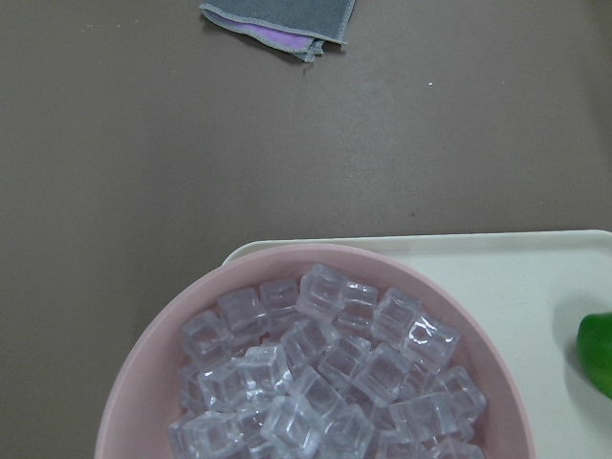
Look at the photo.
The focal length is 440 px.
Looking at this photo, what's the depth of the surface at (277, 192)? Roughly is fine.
~35 cm
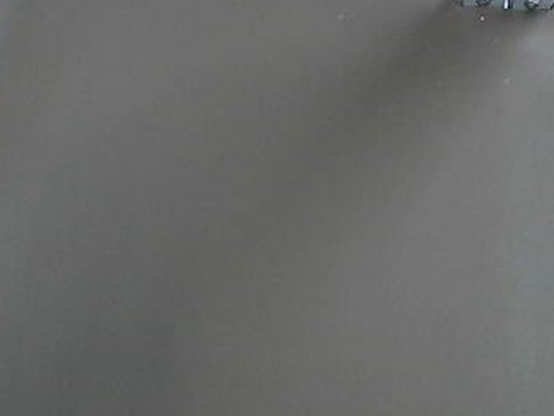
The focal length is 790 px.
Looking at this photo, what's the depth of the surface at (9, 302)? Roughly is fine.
~43 cm
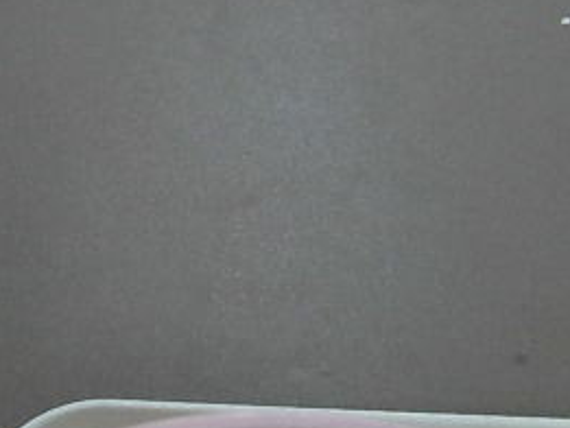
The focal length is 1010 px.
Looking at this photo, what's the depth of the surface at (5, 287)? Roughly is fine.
~28 cm
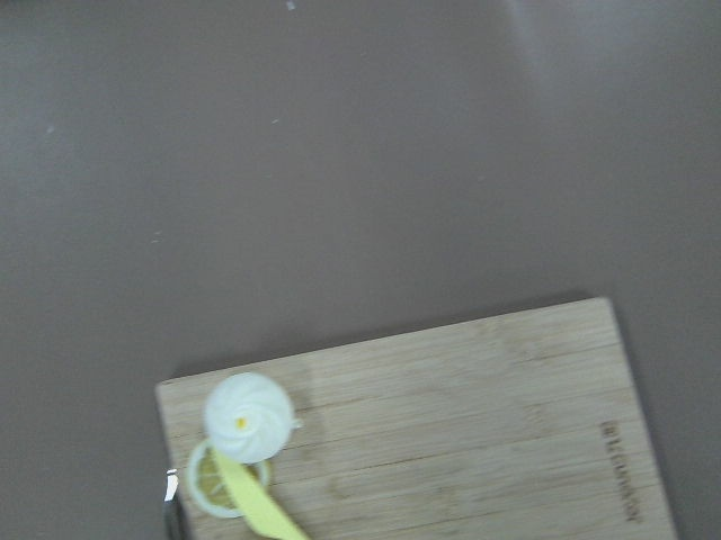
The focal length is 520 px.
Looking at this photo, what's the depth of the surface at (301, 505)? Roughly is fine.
~37 cm
